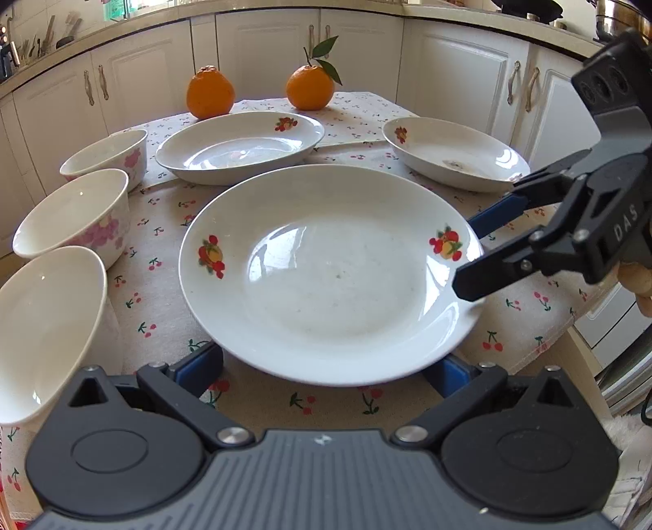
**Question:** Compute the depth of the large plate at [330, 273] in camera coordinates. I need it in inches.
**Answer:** It's about 7.4 in away.

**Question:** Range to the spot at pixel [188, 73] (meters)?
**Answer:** Depth: 0.819 m.

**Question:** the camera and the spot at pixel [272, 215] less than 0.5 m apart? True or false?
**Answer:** True.

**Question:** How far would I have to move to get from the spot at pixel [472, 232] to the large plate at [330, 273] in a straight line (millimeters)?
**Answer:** My estimate is 95 mm.

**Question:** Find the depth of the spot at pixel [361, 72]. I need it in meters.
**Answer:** 1.045 m or so.

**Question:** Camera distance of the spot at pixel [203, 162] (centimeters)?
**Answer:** Somewhere near 30.9 cm.

